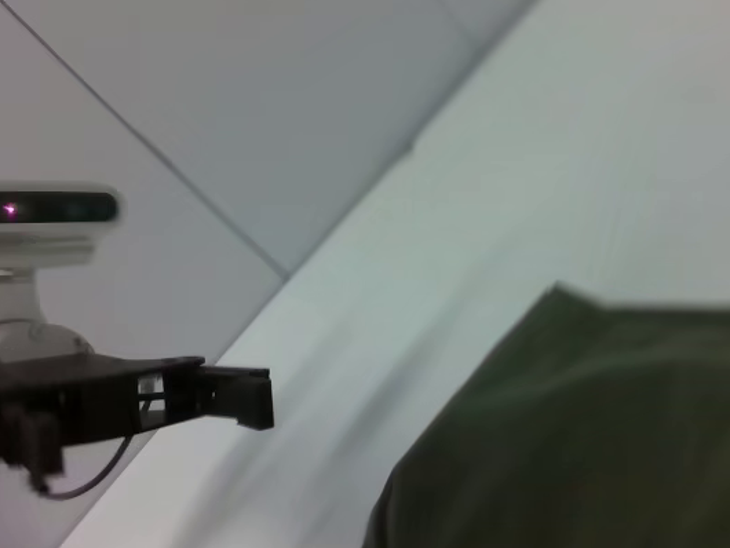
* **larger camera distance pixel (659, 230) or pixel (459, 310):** pixel (459, 310)
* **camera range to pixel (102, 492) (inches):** 34.7
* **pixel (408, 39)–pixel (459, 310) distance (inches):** 20.1
